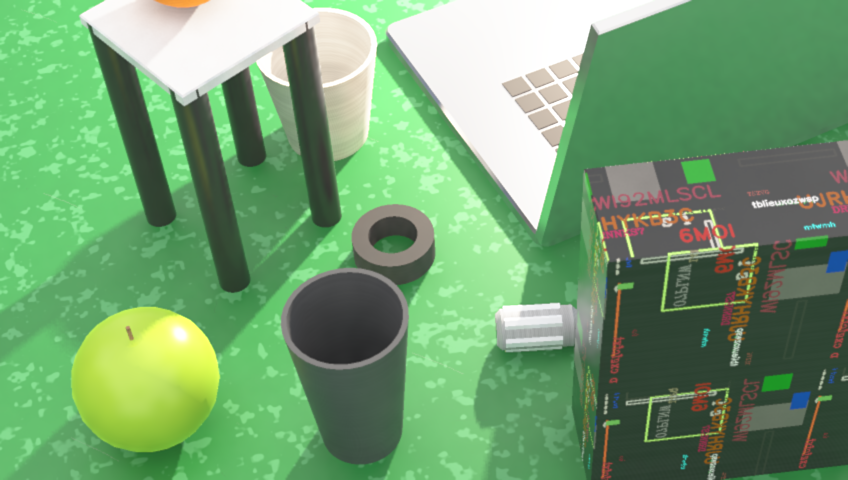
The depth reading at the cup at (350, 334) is 77.3 centimetres.
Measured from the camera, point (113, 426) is 75.1 centimetres away.
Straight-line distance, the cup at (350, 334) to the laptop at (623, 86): 20.6 centimetres.
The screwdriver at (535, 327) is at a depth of 81.3 centimetres.
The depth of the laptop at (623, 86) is 74.2 centimetres.
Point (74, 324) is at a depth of 86.3 centimetres.
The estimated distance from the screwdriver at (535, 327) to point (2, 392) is 32.7 centimetres.
